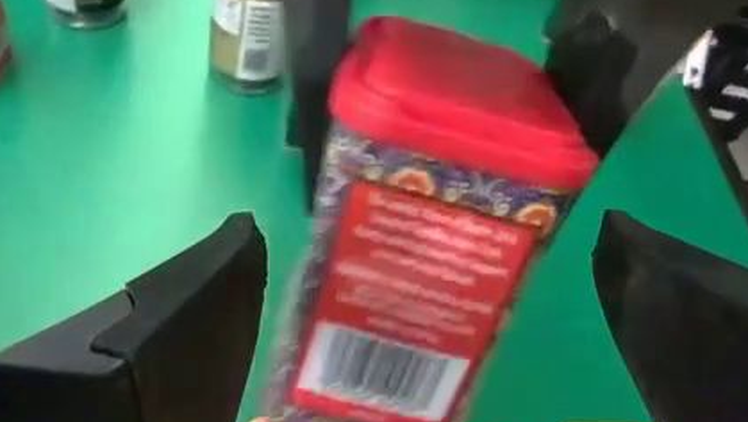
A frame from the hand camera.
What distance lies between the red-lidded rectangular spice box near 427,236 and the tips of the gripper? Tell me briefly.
Around 0.009 m to the red-lidded rectangular spice box near 427,236.
